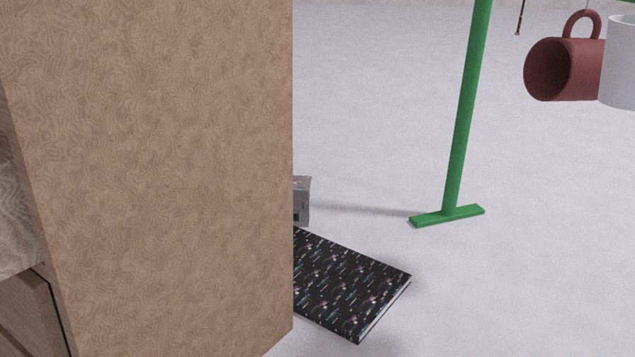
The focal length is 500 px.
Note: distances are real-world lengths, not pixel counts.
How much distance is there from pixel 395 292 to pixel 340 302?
90 millimetres

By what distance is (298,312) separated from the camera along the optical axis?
74.0 centimetres

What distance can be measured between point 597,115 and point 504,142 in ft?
1.43

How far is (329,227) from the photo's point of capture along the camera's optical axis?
0.95 m

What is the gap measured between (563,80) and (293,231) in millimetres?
502

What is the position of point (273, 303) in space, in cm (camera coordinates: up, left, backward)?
(-16.4, 5.8, -65.1)

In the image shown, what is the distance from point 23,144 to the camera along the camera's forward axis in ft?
1.09

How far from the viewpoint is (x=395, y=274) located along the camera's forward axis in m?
0.81

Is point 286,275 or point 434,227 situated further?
point 434,227

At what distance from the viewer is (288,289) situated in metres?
0.67

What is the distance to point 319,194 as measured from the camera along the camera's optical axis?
41.86 inches

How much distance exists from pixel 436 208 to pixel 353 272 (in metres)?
0.30

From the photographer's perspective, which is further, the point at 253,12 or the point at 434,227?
the point at 434,227

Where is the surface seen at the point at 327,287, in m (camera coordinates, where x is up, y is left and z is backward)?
(-0.171, -0.015, -0.773)

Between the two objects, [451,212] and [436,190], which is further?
[436,190]

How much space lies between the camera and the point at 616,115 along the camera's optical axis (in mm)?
1538

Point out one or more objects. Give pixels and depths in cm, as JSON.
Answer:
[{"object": "mug", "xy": [556, 65], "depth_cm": 70.1}, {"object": "book", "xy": [341, 286], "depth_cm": 77.6}]

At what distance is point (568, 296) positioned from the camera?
31.11 inches
